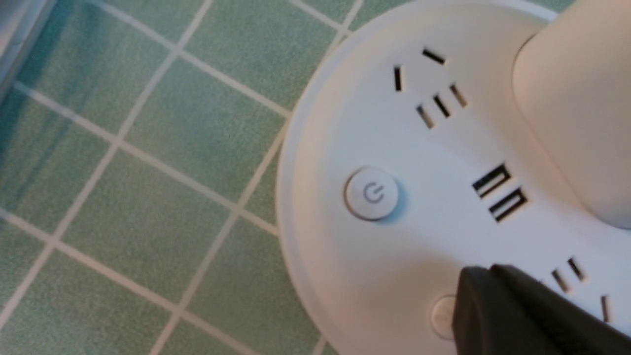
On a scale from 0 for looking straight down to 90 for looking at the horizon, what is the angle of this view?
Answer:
9 deg
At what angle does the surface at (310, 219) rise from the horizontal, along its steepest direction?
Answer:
17 deg
